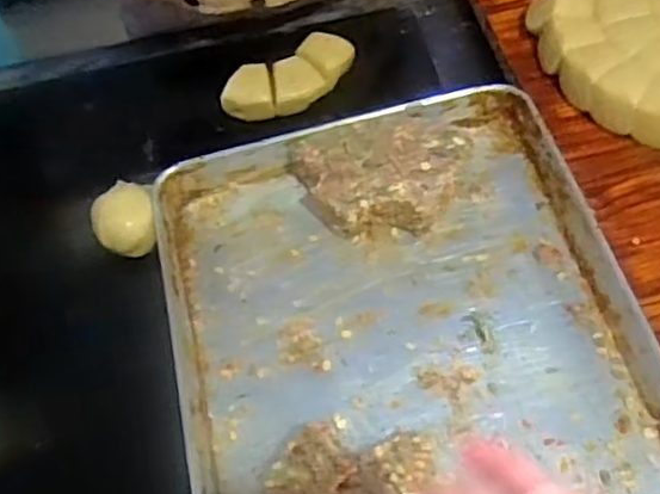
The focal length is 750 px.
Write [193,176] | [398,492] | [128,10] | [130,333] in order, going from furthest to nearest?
[128,10], [130,333], [193,176], [398,492]

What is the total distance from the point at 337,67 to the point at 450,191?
0.733ft

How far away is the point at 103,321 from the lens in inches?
34.41

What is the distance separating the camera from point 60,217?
0.887 metres

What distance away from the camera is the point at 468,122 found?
805mm

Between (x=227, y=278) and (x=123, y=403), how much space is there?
229mm

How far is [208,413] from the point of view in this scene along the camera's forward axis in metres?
0.675

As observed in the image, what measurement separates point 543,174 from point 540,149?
2.6 cm

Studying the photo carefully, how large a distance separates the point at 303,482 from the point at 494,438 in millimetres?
173

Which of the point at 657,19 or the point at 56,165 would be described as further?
the point at 56,165

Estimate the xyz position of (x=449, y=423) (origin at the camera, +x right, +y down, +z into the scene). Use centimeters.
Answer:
(10.4, 15.4, 65.3)

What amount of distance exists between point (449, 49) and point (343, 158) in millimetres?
268

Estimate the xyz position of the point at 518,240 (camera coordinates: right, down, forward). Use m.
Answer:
(0.188, -0.007, 0.743)

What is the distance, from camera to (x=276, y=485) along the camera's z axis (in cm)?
59.4

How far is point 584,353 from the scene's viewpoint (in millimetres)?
673

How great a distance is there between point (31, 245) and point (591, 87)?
0.641 metres

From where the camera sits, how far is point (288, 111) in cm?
85.0

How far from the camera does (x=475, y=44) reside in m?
0.921

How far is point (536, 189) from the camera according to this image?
2.516 ft

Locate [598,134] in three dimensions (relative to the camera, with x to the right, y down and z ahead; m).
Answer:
(0.276, -0.116, 0.761)

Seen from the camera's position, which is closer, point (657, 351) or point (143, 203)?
point (657, 351)

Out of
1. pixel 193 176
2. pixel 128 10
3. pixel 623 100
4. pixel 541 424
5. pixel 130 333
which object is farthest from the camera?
pixel 128 10

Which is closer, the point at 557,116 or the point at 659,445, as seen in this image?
the point at 659,445
